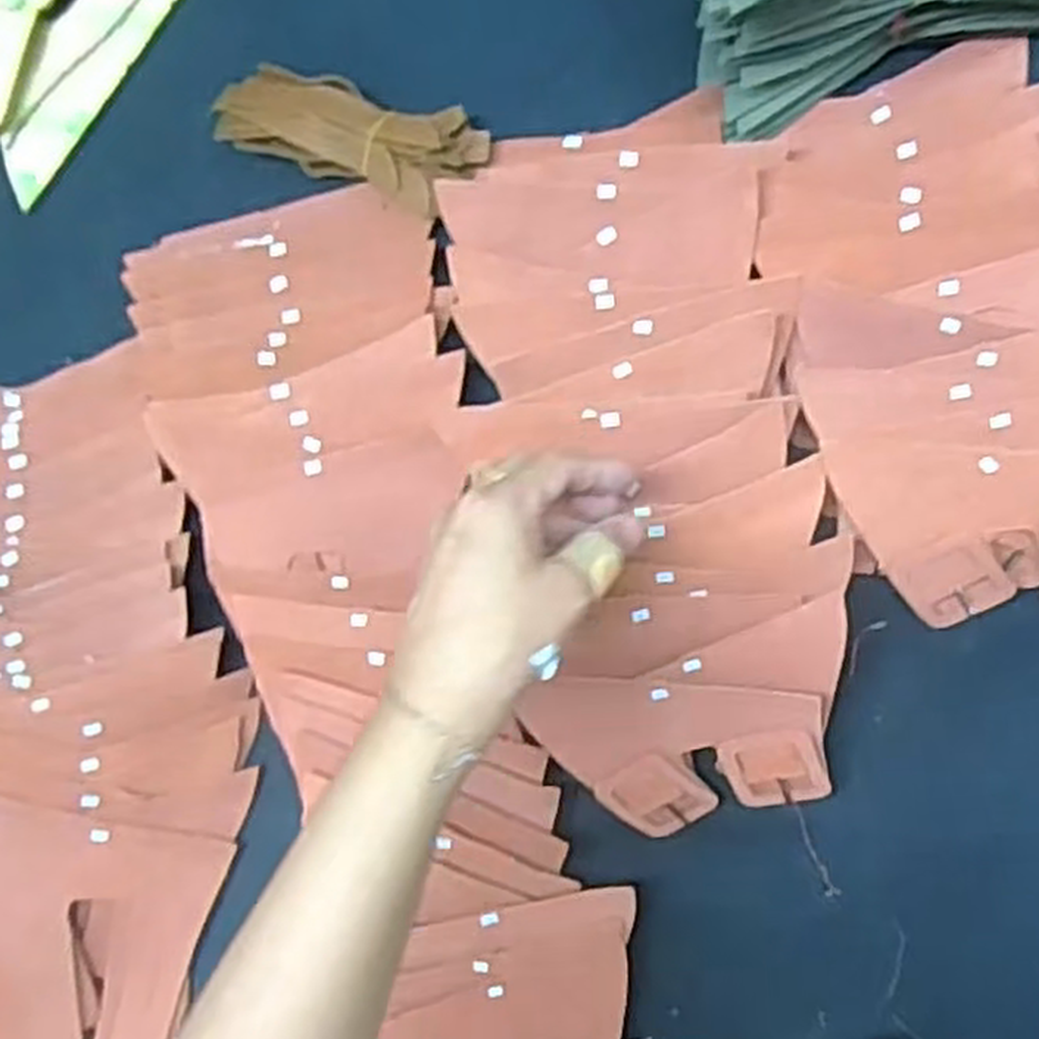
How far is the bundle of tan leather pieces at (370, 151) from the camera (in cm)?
55.5
